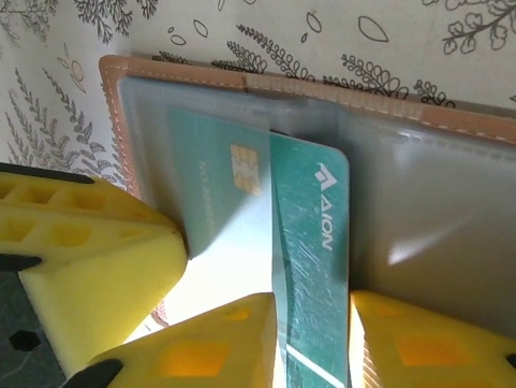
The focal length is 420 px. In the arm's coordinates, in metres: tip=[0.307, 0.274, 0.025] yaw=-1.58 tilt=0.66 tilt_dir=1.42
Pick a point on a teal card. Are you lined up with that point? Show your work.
Teal card: pixel (309, 206)
Spot straight below the gripper: (320, 303)
Gap right in the picture ≈ -0.001 m
Gap up in the picture ≈ 0.024 m
Picture right, in the arm's axes = (cos(yaw), sin(yaw)) = (cos(-1.58), sin(-1.58)) = (-0.009, -1.000)
Picture up, in the arm's axes = (-sin(yaw), cos(yaw)) = (1.000, -0.009)
Move = gap right × picture right + gap up × picture up = -0.001 × (-0.009, -1.000) + 0.024 × (1.000, -0.009) = (0.024, 0.001) m
New position = tip + move = (0.307, 0.274) + (0.024, 0.001) = (0.331, 0.275) m
Length of the move = √(0.024² + 0.001²) = 0.024 m
Lined up (within 0.02 m)? 0.024 ≥ 0.02, so no
